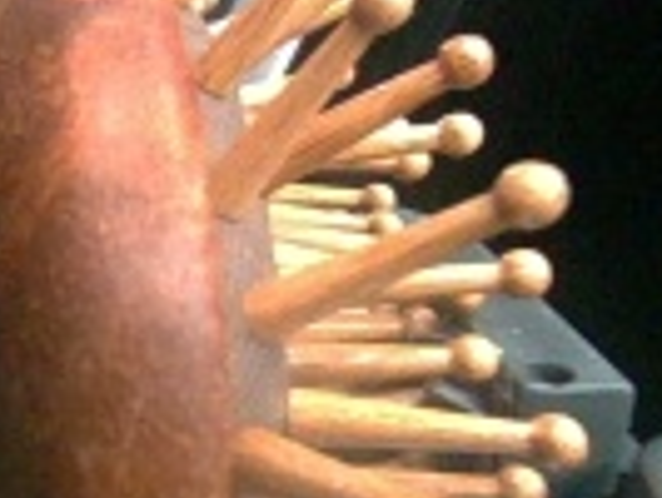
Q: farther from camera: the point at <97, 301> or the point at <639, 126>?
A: The point at <639, 126>
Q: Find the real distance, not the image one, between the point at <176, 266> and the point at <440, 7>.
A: Around 1.383 m
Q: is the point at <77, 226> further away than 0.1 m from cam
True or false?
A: False
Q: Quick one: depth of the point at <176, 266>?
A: Around 0.065 m
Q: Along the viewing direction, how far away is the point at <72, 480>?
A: Around 0.064 m
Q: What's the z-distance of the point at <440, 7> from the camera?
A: Around 1.409 m
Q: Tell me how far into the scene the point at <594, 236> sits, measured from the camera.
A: Around 1.291 m
